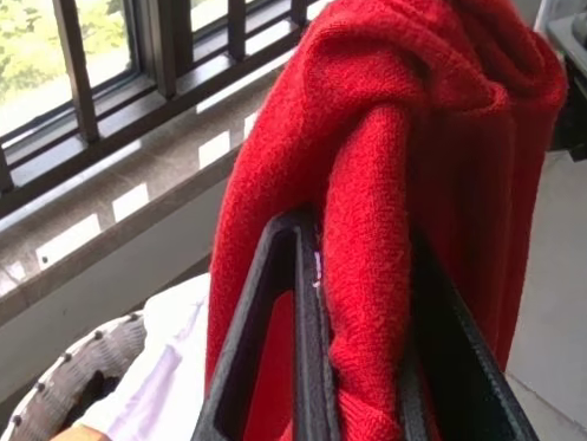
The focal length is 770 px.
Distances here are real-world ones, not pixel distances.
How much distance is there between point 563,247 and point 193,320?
824 millimetres

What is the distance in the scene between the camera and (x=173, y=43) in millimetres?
1046

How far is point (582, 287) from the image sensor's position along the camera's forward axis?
1.304 metres

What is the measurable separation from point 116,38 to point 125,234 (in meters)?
0.263

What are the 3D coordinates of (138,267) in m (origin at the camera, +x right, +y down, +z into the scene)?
(-0.217, 0.067, 1.066)

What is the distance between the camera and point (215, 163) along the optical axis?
1056 millimetres

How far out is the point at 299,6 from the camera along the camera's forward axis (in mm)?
1168

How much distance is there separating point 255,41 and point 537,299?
626 mm

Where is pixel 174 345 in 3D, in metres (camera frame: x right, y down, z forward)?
(-0.121, 0.127, 0.766)

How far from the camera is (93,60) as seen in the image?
101.9 cm

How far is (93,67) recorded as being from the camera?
1.026 metres

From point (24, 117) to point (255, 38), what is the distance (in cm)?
36.5

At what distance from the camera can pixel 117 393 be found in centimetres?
73.5

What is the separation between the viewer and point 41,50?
908 millimetres

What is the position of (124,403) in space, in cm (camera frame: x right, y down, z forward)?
(-16.4, 17.8, 73.1)

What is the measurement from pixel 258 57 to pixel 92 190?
0.316 m

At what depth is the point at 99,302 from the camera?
1.043 meters

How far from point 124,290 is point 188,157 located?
208 mm
